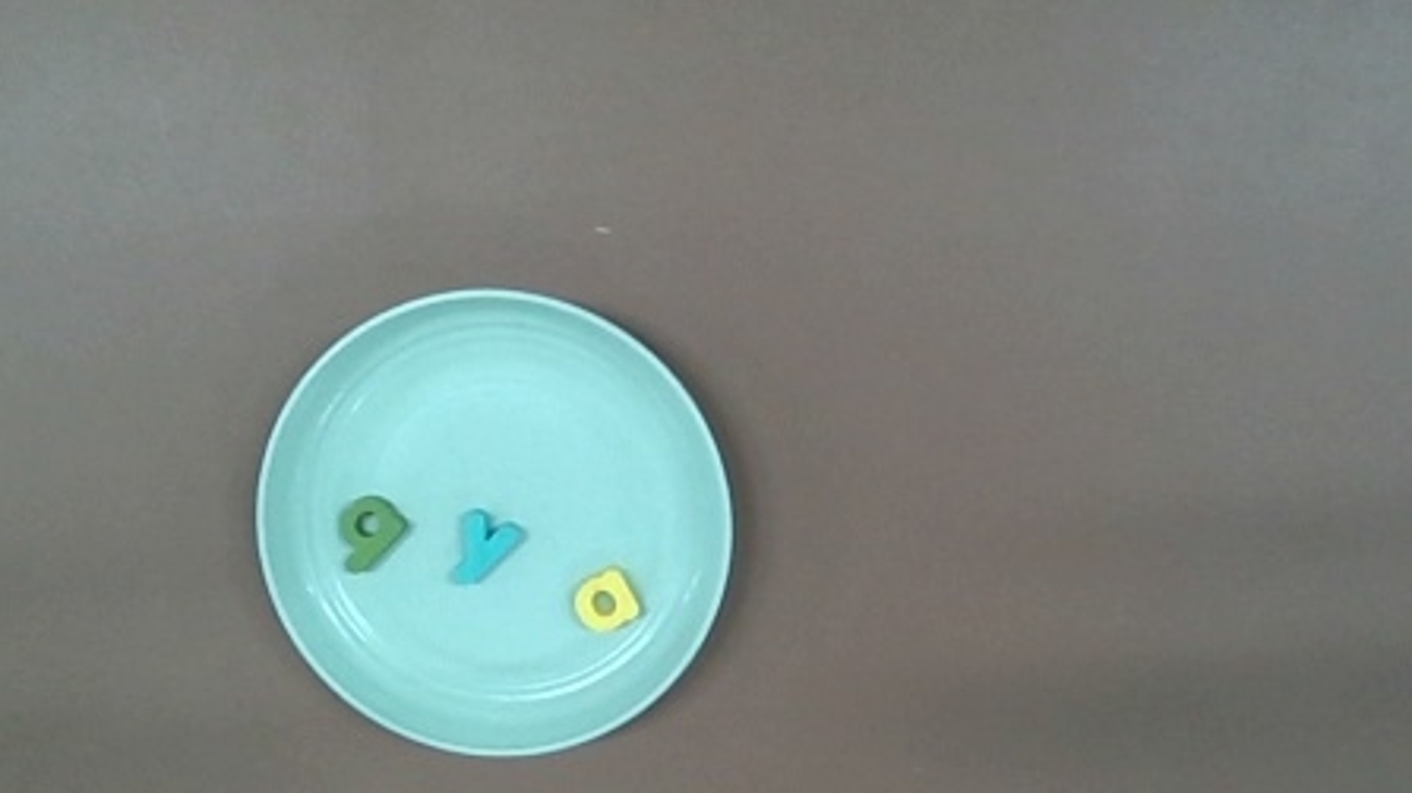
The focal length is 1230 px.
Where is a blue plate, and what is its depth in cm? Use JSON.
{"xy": [503, 402], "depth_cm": 51.6}
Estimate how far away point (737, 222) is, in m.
0.505
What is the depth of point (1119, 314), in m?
0.506
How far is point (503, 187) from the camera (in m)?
0.506
